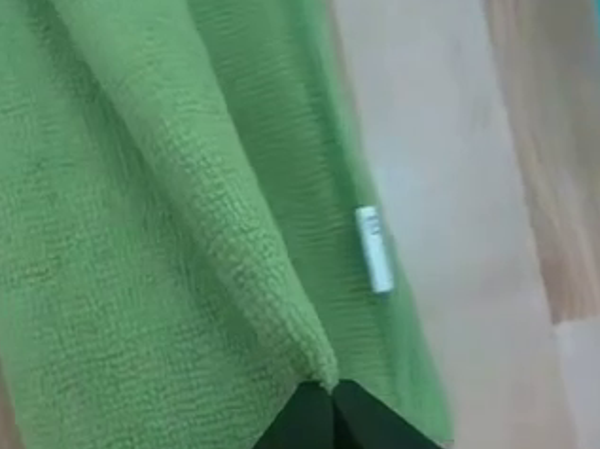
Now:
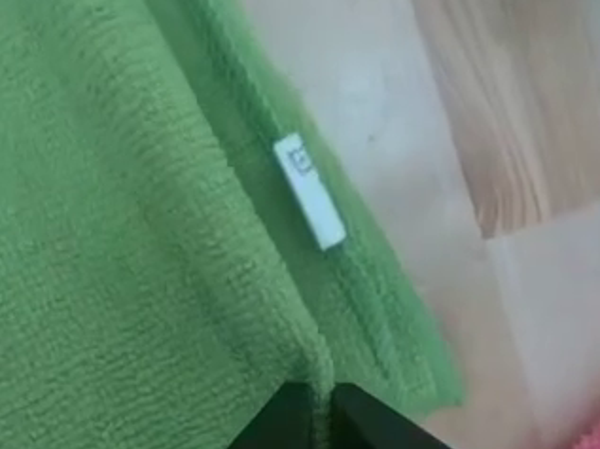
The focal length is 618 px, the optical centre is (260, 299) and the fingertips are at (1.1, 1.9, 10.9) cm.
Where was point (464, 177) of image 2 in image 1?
[542, 275]
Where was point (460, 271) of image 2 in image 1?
[534, 347]
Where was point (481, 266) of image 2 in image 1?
[550, 345]
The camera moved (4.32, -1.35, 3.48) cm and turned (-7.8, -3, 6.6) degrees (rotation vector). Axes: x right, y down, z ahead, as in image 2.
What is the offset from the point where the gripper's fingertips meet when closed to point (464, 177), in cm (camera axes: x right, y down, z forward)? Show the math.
In image 1: (542, 275)
Lens distortion: small
Without the rotation = (542, 275) rotated by (7.8, 3, -6.6) degrees = (578, 152)
Parallax in x = 578 - 464 = 114 px
Pixels from centre = 578 - 260 = 318 px
Depth = (focal length · move right - pixels from centre · move ahead) / parallax = (618 · 4.32 - 318 · 3.48) / 114 = (2669.76 - 1106.64) / 114 = 1563.12 / 114 = 13.7 cm
Right of the camera = (x - centre x) · depth / focal length = (464 - 260) · 13.7 / 618 = 4.5 cm
Down from the camera = (y - centre y) · depth / focal length = (177 - 299) · 13.7 / 618 = -2.7 cm
From the fingertips = (right, down, depth) - fingertips = (4.5, -2.7, 13.7) - (1.1, 1.9, 10.9) = (3.4, -4.6, 2.8) cm
Between the fingers? no
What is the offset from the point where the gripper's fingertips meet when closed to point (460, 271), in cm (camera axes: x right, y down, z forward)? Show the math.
In image 1: (534, 347)
Lens distortion: small
Without the rotation = (534, 347) rotated by (7.8, 3, -6.6) degrees = (573, 228)
Parallax in x = 573 - 460 = 113 px
Pixels from centre = 573 - 260 = 313 px
Depth = (focal length · move right - pixels from centre · move ahead) / parallax = (618 · 4.32 - 313 · 3.48) / 113 = (2669.76 - 1089.24) / 113 = 1580.52 / 113 = 14.0 cm
Right of the camera = (x - centre x) · depth / focal length = (460 - 260) · 14.0 / 618 = 4.5 cm
Down from the camera = (y - centre y) · depth / focal length = (271 - 299) · 14.0 / 618 = -0.6 cm
From the fingertips = (right, down, depth) - fingertips = (4.5, -0.6, 14.0) - (1.1, 1.9, 10.9) = (3.4, -2.5, 3.1) cm
Between the fingers? no
